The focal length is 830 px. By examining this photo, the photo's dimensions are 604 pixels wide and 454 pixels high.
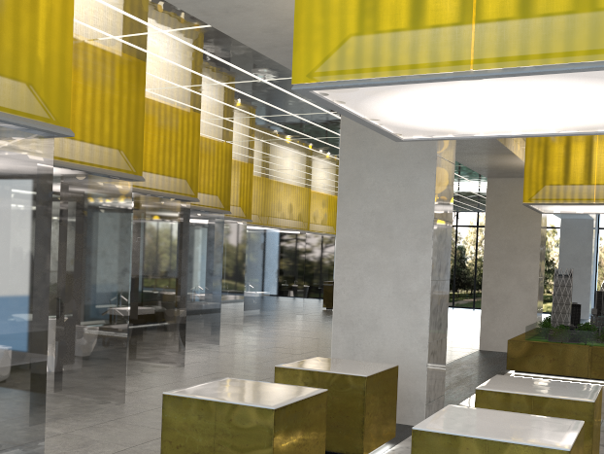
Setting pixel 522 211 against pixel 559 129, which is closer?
pixel 559 129

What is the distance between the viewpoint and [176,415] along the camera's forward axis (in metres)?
8.50

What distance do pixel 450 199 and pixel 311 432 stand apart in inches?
268

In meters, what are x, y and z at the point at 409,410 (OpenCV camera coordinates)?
(1.70, 2.99, 13.79)

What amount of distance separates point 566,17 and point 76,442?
25.7 feet

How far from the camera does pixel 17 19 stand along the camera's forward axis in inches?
316

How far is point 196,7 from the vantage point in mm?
9280

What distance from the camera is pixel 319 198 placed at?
41.2 meters

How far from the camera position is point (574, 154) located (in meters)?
20.7

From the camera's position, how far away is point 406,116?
899 centimetres

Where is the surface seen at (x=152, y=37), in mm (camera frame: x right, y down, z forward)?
(-2262, -2880, 12595)

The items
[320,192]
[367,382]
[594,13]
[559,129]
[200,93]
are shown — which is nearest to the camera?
[594,13]

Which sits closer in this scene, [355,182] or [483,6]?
[483,6]

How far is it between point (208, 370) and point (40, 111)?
1120cm

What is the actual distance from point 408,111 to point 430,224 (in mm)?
5335

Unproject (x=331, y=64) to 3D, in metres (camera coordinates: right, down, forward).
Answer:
(0.24, -1.40, 7.43)

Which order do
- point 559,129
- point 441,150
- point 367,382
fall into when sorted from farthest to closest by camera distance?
point 441,150 → point 367,382 → point 559,129

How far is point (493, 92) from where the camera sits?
7.75 m

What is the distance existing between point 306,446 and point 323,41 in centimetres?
424

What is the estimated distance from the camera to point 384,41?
727cm

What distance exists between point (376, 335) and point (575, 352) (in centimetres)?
857

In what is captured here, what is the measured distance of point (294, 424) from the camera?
862 centimetres

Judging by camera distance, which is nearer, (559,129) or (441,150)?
(559,129)
